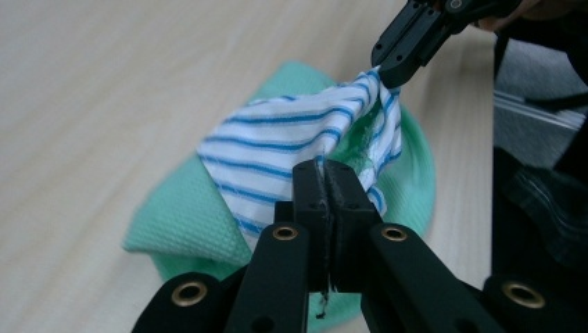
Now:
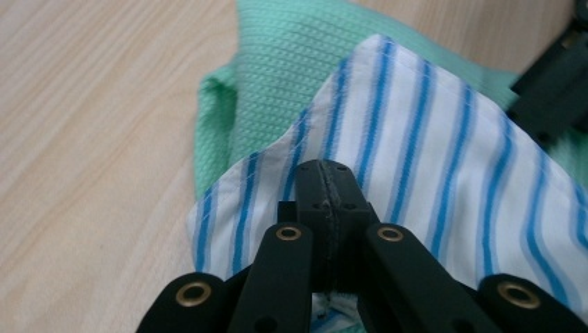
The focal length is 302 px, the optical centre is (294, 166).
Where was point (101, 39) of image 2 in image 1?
[76, 91]
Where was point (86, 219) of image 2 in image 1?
[52, 200]
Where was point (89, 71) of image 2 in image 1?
[65, 110]
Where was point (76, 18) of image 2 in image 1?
[60, 77]
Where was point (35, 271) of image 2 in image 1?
[11, 231]
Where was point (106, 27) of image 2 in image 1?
[80, 83]
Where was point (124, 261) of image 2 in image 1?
[75, 224]
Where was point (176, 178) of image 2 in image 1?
[117, 176]
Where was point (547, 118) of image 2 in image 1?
moved
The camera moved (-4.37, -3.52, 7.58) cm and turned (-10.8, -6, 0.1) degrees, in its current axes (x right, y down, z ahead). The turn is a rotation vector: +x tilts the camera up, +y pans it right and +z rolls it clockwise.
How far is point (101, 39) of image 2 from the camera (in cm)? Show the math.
Same point in image 1: (76, 91)
Lens distortion: small
With the camera's turn undone = (76, 91) rotated by (10.8, 6, -0.1) degrees = (109, 35)
Shift in x = 109 - 101 = 8 px, too small to triangulate
Estimated depth ≈ 15.3 cm
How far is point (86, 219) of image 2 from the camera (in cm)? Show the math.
Same point in image 1: (52, 200)
Lens distortion: small
With the camera's turn undone = (52, 200) rotated by (10.8, 6, -0.1) degrees = (101, 143)
Shift in y = 143 - 219 = -76 px
Pixels from centre = 143 - 166 = -23 px
Depth = (focal length × move down - pixels from centre × move ahead) / shift = (302 × (-3.52) - (-23) × 7.58) / (-76) = (-1063.04 - (-174.34)) / (-76) = -888.7 / (-76) = 11.7 cm
